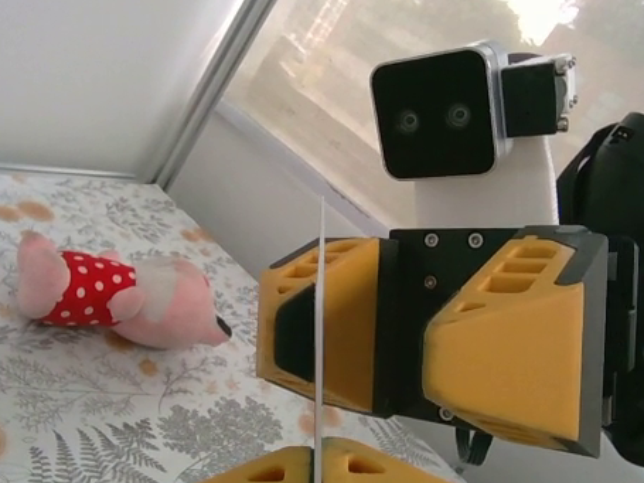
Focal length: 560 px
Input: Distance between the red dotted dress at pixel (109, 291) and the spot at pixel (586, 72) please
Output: 60.6 centimeters
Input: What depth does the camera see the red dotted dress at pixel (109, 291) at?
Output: 48.3 centimeters
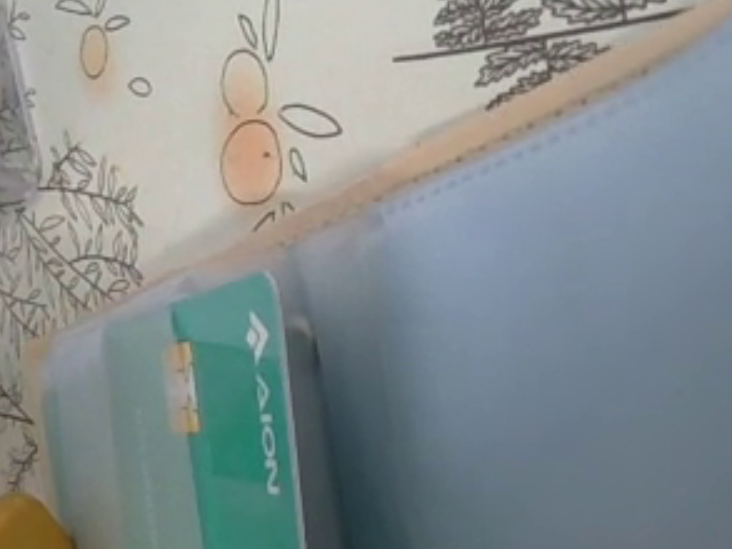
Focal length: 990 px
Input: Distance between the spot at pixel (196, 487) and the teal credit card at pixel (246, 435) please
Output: 1.3 centimeters
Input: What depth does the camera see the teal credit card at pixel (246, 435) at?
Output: 10.5 centimeters
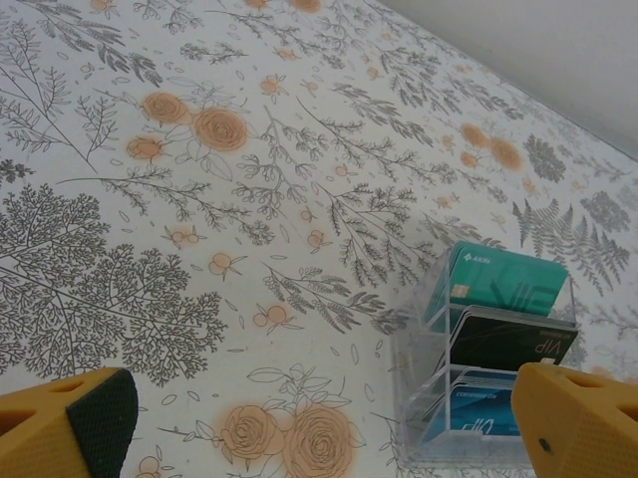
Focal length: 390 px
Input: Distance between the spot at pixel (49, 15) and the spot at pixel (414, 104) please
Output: 30.9 centimeters
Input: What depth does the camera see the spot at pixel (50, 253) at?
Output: 21.2 centimeters
